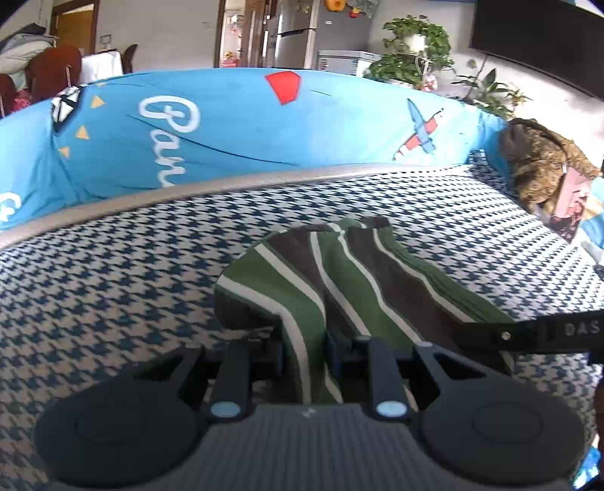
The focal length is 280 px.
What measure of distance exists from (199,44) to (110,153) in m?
4.00

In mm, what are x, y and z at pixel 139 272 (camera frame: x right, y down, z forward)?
(-160, 11, 234)

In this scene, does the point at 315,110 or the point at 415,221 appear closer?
the point at 415,221

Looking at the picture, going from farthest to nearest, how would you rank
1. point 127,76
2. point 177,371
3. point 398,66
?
point 398,66, point 127,76, point 177,371

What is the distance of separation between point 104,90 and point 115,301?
29.8cm

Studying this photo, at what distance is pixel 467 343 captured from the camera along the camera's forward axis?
0.16 m

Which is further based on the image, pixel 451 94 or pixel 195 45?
pixel 195 45

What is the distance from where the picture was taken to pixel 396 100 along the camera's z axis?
0.48 m

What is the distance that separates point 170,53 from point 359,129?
12.821 feet

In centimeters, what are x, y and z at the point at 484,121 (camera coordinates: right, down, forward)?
(47.7, -37.6, 58.1)

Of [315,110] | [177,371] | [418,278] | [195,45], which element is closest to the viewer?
[177,371]

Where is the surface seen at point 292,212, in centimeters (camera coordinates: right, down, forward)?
(-1.9, -5.9, 34.1)

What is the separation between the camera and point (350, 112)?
0.44 m

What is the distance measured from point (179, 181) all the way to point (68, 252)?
0.607 feet

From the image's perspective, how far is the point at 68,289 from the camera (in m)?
0.20

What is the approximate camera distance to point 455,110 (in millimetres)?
557

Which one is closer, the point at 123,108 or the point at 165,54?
the point at 123,108

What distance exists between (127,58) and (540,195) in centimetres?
237.9

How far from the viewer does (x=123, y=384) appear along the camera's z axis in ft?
0.20

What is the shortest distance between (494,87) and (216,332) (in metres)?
1.84

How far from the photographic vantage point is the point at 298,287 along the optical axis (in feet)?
0.48

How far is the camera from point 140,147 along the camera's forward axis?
31.2 centimetres

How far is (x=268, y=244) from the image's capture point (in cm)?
16.4
